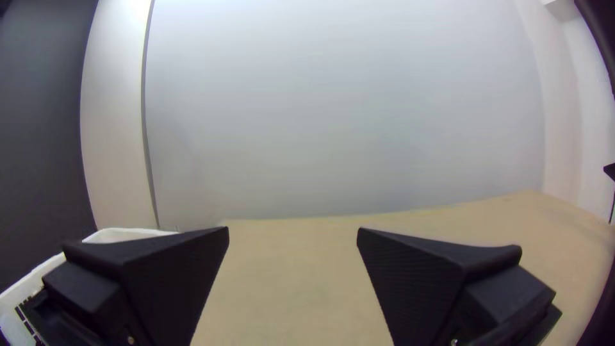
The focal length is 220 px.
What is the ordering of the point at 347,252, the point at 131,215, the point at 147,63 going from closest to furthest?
the point at 347,252
the point at 147,63
the point at 131,215

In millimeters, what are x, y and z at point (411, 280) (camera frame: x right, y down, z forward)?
(41, 36, 62)

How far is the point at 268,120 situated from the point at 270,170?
155 millimetres

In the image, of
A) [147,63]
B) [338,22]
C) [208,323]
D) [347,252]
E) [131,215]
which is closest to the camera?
[208,323]

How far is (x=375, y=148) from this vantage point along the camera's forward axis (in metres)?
0.646

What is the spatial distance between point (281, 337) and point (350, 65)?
692 millimetres

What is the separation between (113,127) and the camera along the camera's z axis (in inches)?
28.69

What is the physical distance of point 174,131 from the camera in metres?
0.698

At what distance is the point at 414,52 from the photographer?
22.47 inches

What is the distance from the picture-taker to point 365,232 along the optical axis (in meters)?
0.100

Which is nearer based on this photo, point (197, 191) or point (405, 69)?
point (405, 69)

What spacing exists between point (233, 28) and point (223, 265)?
717mm

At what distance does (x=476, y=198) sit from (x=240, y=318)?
2.877 feet

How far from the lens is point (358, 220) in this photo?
53.1 centimetres

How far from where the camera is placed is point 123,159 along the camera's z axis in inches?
29.41

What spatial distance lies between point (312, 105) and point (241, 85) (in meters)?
0.235

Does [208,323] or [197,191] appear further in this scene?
[197,191]

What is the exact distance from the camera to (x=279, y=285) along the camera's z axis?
0.307m

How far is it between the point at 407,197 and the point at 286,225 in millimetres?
416

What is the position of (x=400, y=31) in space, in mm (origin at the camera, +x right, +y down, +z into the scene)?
(367, -492, 561)

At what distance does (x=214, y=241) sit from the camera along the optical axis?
3.65 inches

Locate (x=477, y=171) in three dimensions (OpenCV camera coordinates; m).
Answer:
(0.699, -0.022, 0.615)

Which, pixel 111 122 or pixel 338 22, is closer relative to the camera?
pixel 338 22
